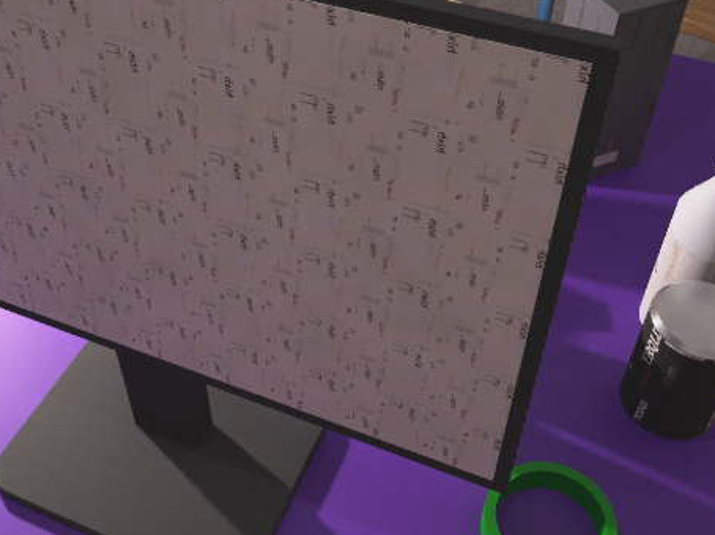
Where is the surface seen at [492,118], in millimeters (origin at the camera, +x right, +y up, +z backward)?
(54, 60, -380)

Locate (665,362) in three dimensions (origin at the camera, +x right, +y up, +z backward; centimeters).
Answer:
(22.0, -6.8, -68.5)

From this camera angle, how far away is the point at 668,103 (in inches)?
40.68

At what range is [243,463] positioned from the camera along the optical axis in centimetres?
70.6

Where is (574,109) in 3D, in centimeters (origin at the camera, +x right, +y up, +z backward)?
(8.3, 6.1, -36.3)

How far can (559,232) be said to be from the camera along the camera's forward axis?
41.0 centimetres

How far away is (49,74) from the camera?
0.47m

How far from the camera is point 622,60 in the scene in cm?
84.1

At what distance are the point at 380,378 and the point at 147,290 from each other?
0.504 ft

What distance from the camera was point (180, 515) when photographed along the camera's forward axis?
0.68 metres

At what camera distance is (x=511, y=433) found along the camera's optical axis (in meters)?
0.53

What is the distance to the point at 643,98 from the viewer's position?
891mm

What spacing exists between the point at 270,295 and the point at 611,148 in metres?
0.52

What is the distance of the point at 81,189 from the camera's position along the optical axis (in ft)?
1.72

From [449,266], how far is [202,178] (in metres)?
0.13
